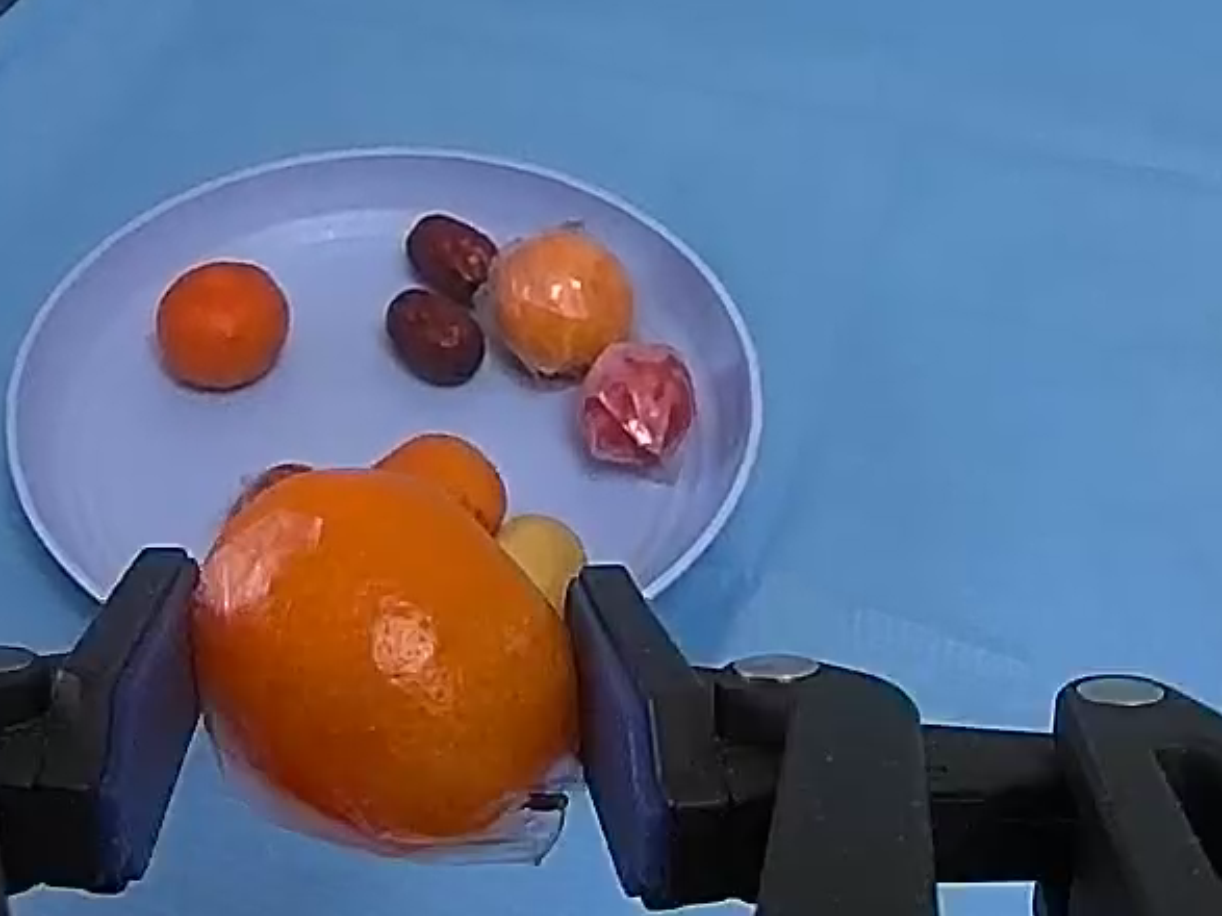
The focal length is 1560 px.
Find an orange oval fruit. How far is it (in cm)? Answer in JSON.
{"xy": [382, 660], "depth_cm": 12.1}
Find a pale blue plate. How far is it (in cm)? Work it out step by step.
Position in the image: (115, 454)
Opposite edges: (13, 373), (756, 370)
Span in pixels = √((756 - 13)² + (373 - 370)²) = 743 px
Real span ≈ 19.8 cm
Depth = focal length · real span / span in pixels = 1560 · 19.8 / 743 = 41.6 cm
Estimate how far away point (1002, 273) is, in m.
0.452
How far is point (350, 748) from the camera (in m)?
0.120
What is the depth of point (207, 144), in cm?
52.8
